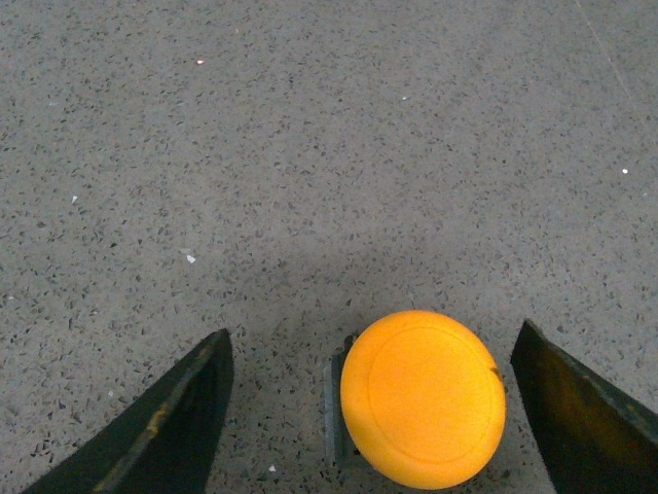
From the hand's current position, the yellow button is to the right.
